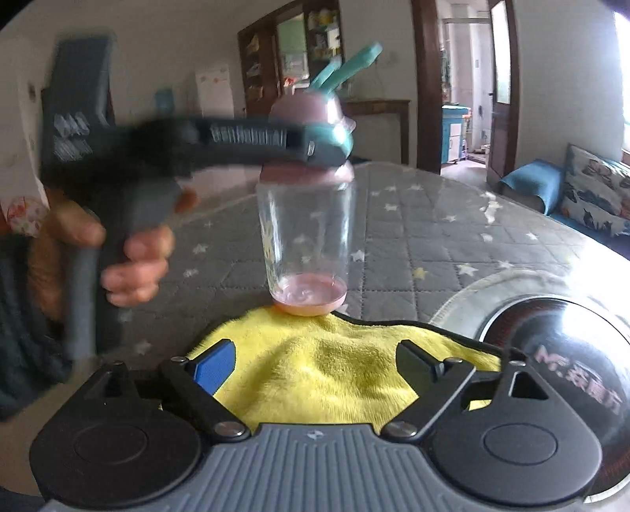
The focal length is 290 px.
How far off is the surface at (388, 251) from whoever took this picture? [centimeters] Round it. 38 centimeters
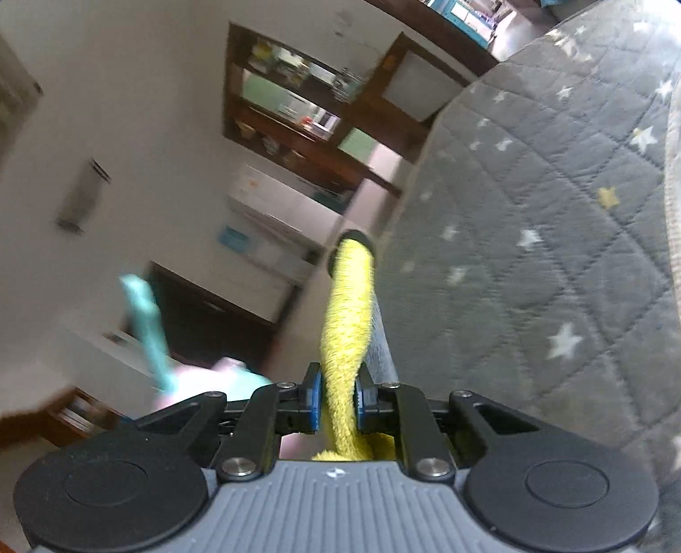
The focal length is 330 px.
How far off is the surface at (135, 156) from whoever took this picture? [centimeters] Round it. 332 centimeters
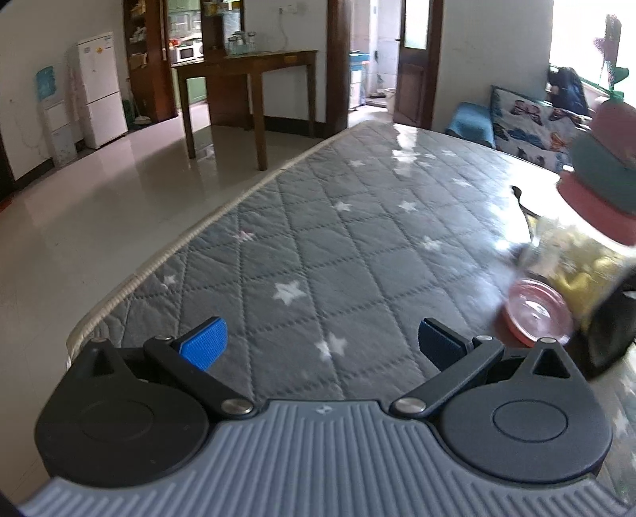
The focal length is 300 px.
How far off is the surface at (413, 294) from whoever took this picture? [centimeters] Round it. 25 centimeters
